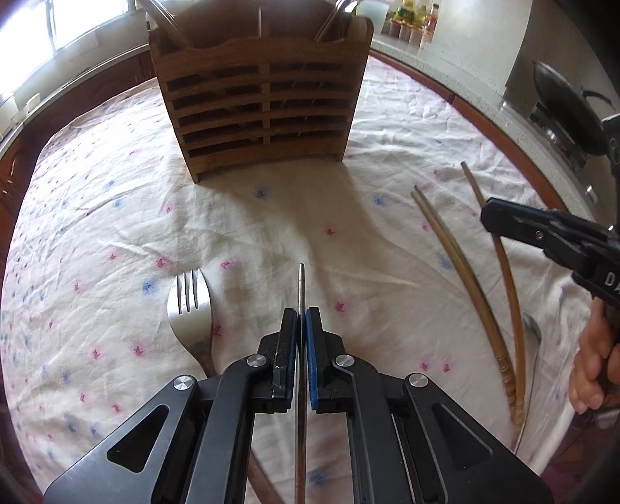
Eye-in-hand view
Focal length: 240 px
wooden utensil holder pixel: column 263, row 104
foreground pick, the thin metal chopstick vs the surface at column 412, row 244: thin metal chopstick
measured depth of the flowered tablecloth at column 116, row 217 (inches): 6.5
